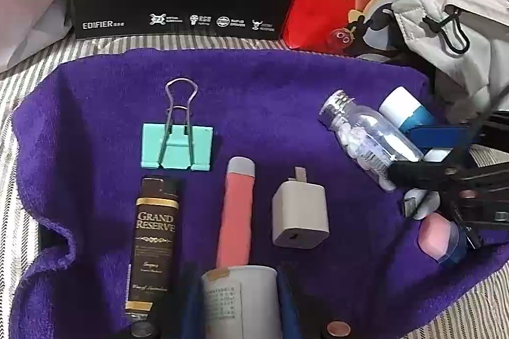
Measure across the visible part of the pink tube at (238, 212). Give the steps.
Physical span ≈ 1.6 cm
Endpoints: (221, 211), (251, 214)
Span in the image = √((251 - 221)² + (214 - 211)²) = 30 px
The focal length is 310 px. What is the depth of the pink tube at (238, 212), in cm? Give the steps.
Depth = focal length · physical span / span in the image = 310 · 1.6 / 30 = 16.5 cm
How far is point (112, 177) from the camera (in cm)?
16.9
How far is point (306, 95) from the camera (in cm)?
24.3
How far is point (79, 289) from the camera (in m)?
0.12
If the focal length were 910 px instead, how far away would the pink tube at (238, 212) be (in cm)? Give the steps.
Depth = focal length · physical span / span in the image = 910 · 1.6 / 30 = 48.5 cm
